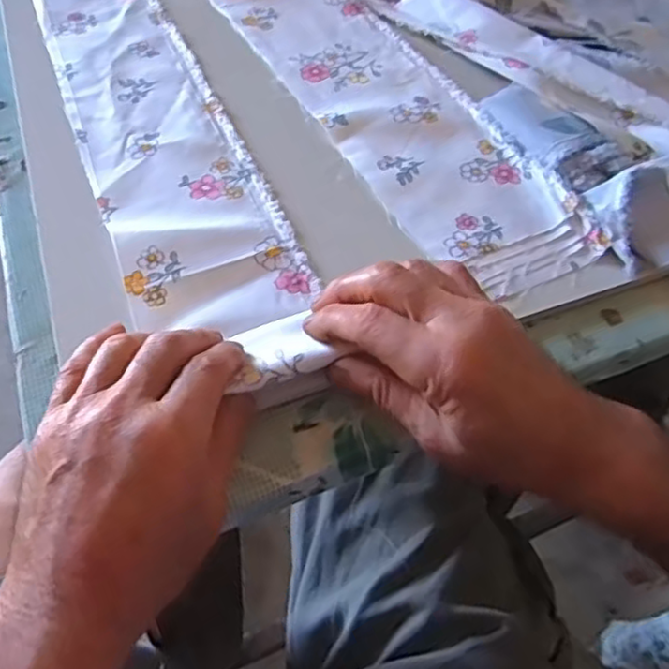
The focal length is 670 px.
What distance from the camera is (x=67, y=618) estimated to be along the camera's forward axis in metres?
0.257

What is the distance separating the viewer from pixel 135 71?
50.5cm

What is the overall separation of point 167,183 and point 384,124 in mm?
167

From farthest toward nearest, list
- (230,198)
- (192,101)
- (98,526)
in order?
(192,101) > (230,198) > (98,526)

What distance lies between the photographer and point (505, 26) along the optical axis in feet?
1.750

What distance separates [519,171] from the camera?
0.464m

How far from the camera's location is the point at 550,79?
501mm

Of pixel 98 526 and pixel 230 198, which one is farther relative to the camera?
pixel 230 198

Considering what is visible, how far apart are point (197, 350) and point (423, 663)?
0.971 ft

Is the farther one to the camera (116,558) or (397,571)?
(397,571)

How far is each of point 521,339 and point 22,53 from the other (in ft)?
1.515

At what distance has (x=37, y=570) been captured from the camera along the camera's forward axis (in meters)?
0.264

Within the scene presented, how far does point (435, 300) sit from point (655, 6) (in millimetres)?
499

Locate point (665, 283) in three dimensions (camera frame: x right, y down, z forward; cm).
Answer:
(20.5, -3.6, 43.4)

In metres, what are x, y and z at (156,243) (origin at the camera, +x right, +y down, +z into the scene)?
(-0.110, -0.058, 0.398)

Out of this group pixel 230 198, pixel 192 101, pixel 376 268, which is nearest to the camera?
pixel 376 268

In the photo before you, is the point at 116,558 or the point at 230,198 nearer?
the point at 116,558

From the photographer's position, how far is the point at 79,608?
25.8cm

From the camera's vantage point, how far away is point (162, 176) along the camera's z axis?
1.450ft

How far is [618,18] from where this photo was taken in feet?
1.951

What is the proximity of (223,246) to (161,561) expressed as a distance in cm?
19.4

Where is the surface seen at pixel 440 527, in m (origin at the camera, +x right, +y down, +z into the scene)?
(0.074, 0.133, 0.523)

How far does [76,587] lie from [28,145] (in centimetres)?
32.3
